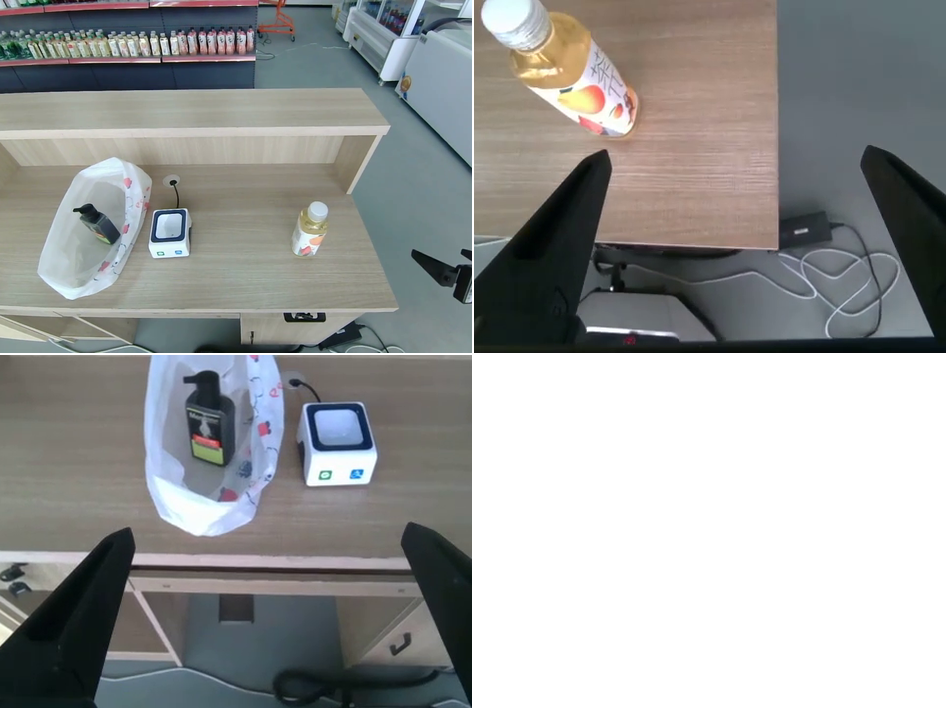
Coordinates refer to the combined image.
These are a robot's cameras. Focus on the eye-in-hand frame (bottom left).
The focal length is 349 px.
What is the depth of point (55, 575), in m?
0.527
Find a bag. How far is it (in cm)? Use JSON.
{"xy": [203, 504], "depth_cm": 37.6}
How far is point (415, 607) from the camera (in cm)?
63.9
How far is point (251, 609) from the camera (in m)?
1.143
